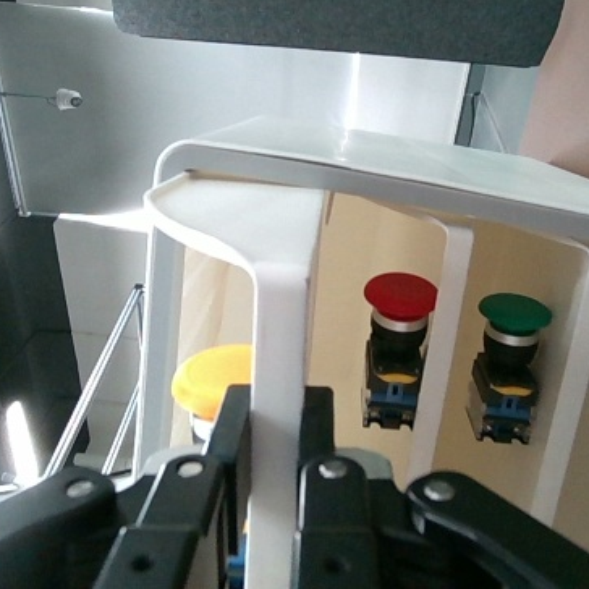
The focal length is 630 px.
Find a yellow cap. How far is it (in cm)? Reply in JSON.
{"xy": [203, 379], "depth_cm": 23.9}
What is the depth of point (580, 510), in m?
0.340
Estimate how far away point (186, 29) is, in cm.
275.7
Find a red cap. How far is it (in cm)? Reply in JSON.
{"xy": [403, 296], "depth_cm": 29.6}
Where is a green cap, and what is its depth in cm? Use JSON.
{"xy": [518, 314], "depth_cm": 32.1}
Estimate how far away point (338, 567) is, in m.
0.085
